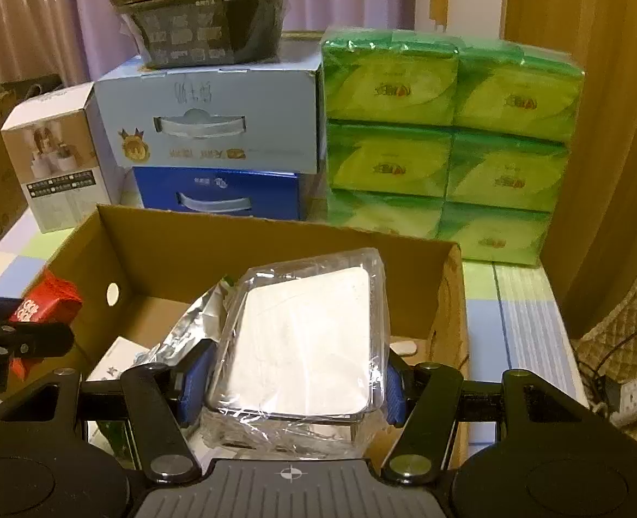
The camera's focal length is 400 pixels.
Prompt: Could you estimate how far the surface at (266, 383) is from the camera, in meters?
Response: 0.116 meters

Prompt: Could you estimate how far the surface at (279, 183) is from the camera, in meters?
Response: 0.472 meters

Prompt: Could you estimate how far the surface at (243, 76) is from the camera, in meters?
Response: 0.389 meters

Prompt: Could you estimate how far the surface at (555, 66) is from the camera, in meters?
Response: 0.315 meters

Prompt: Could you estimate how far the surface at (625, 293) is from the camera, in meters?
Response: 0.790 meters

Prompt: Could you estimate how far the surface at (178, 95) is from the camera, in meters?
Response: 0.411 meters

